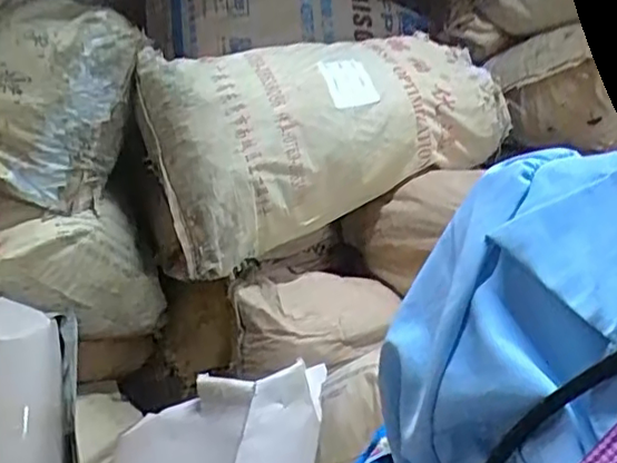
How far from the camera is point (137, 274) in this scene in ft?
3.989

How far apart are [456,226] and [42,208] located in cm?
98.9

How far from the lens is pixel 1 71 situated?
3.369ft

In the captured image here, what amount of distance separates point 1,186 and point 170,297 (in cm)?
41.0

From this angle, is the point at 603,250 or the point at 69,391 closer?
the point at 603,250

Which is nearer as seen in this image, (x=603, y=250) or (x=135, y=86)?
(x=603, y=250)

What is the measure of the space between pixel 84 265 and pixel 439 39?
2.935ft

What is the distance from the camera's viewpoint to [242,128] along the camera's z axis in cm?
106.6

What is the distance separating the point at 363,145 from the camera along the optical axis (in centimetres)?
116.6

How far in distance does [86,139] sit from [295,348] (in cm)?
49.5

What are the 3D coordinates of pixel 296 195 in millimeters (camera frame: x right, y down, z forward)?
(-20, -62, 1123)

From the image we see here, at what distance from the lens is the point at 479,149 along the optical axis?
1.339 metres

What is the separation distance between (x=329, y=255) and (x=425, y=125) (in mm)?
328

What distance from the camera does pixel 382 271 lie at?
1.257 m

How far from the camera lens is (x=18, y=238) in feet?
3.350

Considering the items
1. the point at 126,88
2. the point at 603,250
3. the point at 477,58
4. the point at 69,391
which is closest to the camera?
the point at 603,250

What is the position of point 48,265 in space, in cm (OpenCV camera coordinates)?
(-42.8, 5.6, 108.2)

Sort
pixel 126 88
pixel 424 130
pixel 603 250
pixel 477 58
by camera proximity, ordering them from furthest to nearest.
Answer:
pixel 477 58
pixel 424 130
pixel 126 88
pixel 603 250

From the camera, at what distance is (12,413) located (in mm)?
935

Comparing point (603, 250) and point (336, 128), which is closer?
point (603, 250)

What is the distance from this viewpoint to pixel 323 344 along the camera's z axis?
108.4 cm

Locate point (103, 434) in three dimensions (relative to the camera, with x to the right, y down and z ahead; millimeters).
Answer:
(-384, 380, 1229)

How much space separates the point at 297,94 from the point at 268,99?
5.9cm
